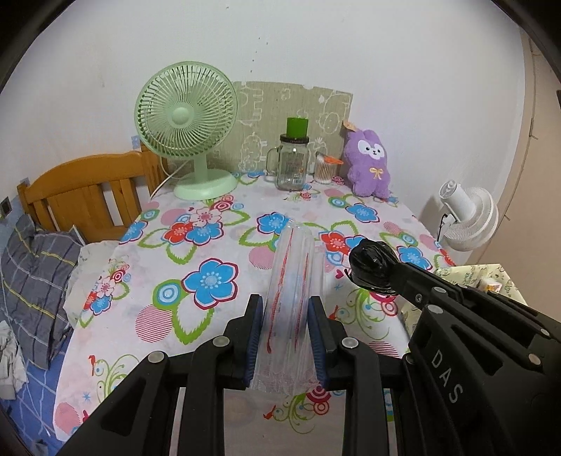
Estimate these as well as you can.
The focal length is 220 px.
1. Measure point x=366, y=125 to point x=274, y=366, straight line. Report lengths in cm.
70.1 centimetres
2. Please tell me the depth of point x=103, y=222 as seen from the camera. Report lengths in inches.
24.8 inches
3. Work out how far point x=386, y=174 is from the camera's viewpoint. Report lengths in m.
0.548 metres
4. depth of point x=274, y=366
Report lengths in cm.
10.3 centimetres
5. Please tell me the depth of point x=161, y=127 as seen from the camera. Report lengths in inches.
12.8 inches
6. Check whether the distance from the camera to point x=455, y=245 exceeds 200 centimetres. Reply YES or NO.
NO
